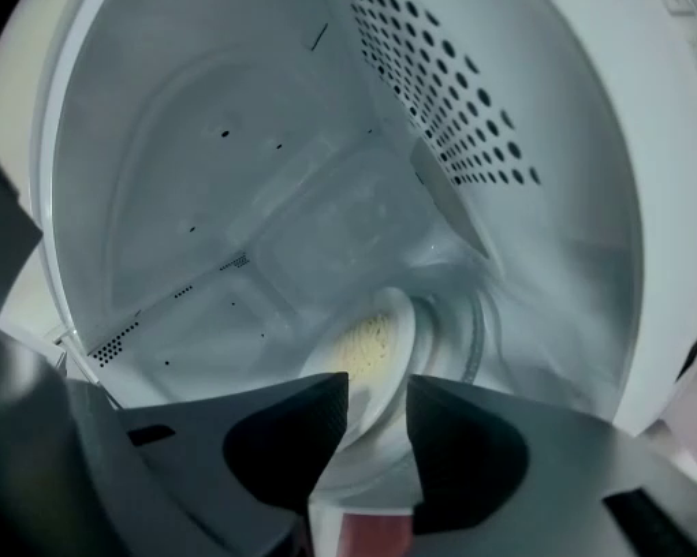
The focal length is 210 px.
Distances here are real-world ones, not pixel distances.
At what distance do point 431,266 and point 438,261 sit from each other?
0.01 metres

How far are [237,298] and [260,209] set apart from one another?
0.452 ft

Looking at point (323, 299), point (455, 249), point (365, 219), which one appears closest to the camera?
point (455, 249)

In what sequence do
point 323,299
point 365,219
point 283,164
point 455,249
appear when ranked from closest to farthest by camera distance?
point 283,164 < point 455,249 < point 365,219 < point 323,299

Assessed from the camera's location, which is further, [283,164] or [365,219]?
[365,219]

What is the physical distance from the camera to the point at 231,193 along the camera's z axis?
0.574 feet

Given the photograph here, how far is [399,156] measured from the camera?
0.707 ft

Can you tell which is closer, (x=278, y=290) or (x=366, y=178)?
(x=366, y=178)

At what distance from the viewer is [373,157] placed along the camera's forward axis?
0.23m

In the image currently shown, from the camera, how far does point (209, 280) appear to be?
25.9cm

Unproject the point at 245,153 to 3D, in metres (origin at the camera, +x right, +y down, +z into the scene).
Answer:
(-0.082, -0.093, 0.137)

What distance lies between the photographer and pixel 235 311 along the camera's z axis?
288 mm

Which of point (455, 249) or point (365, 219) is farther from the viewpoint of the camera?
point (365, 219)

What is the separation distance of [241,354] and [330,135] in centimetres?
28.3

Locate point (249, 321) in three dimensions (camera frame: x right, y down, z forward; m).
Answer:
(-0.148, 0.064, 0.297)

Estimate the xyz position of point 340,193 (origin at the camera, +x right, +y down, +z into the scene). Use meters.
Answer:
(-0.012, -0.110, 0.255)

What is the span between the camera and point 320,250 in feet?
0.98

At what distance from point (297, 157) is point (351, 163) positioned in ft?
0.25

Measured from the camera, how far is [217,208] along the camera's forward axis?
0.18 m

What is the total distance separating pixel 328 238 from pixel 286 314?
5.78 inches

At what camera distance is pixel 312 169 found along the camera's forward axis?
220mm

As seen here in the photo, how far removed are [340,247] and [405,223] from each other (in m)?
0.10

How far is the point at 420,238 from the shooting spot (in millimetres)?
258
